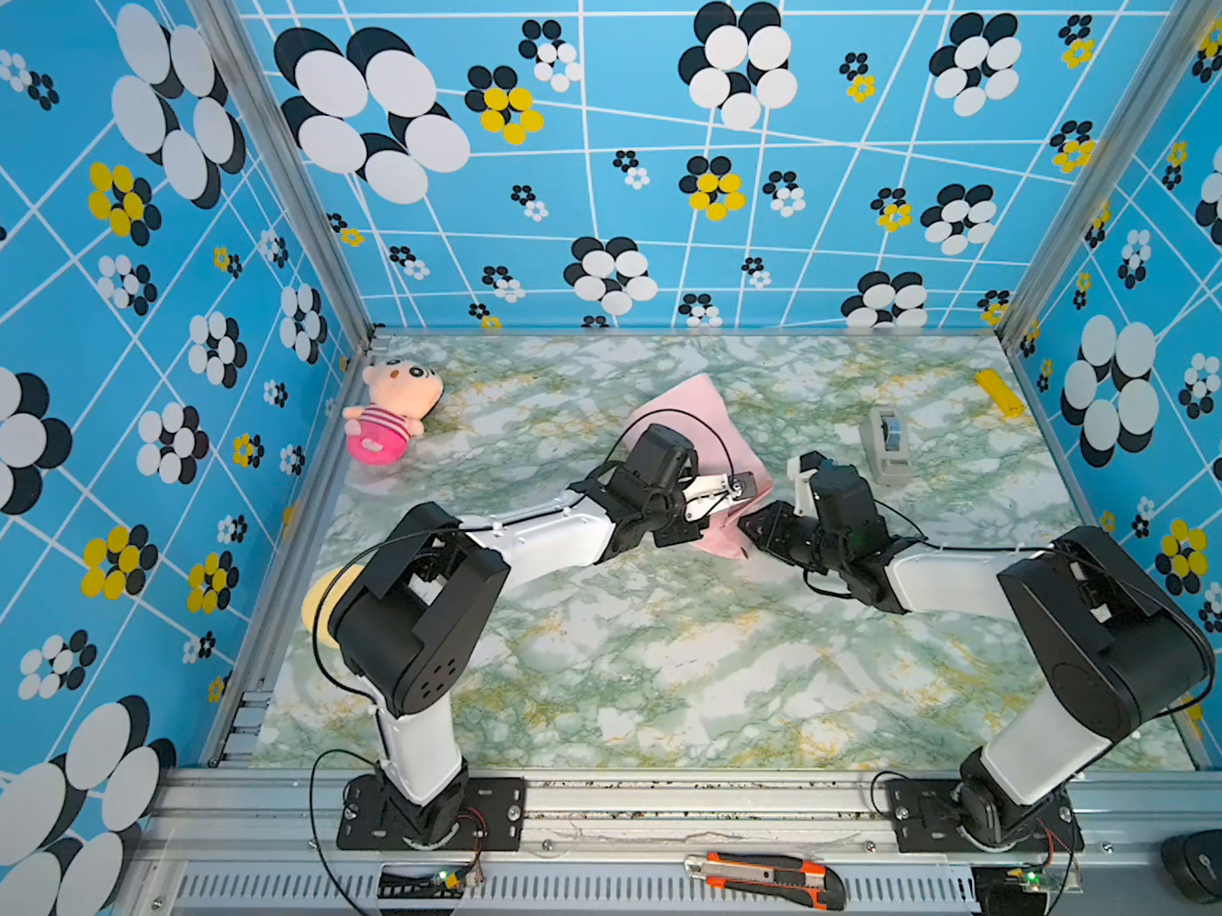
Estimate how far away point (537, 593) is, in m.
0.918
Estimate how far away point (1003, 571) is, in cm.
51.9
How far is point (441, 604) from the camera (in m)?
0.485
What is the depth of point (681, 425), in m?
0.770
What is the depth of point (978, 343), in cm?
121.8
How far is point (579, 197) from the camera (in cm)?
106.2
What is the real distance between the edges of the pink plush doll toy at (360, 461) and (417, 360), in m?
0.176
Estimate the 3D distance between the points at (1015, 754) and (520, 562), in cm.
48.2
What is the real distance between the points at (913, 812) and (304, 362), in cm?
104.8
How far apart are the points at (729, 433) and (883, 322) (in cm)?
45.4
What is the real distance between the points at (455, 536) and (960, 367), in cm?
96.6
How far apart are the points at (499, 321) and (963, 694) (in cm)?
93.6
